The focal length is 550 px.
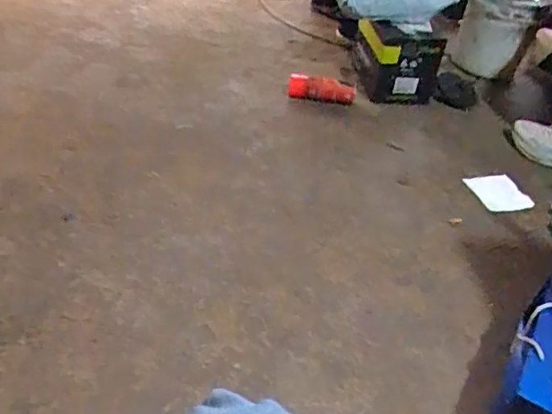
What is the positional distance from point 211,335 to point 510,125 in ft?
3.588

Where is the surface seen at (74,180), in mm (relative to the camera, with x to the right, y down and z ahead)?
(-445, -57, 1195)

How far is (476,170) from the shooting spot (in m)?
1.513

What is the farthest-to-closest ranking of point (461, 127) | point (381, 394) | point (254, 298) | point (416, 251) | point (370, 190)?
point (461, 127) > point (370, 190) > point (416, 251) > point (254, 298) > point (381, 394)

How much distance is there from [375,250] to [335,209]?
0.141 meters

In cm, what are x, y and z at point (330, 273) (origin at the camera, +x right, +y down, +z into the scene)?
(11.4, 14.2, 117.0)

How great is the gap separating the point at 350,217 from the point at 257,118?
0.474 metres

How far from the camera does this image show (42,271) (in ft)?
3.365

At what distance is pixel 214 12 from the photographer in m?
1.940

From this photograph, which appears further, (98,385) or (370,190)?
(370,190)

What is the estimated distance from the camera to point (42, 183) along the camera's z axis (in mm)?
1183

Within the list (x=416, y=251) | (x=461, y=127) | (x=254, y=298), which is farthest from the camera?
(x=461, y=127)

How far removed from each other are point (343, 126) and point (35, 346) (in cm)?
103.5

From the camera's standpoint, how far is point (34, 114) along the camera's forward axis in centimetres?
138.4

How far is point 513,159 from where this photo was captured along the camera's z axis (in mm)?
1517

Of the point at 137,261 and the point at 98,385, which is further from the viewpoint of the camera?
the point at 137,261

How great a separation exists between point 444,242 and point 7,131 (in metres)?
1.068

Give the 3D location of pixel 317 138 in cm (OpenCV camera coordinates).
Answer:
(11.4, -19.1, 153.7)

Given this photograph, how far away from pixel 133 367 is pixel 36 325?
0.650ft

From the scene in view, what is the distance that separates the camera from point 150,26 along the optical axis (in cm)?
181.9

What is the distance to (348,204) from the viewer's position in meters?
1.325

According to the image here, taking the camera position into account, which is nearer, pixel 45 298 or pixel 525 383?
pixel 525 383

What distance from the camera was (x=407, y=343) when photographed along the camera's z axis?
3.369 ft
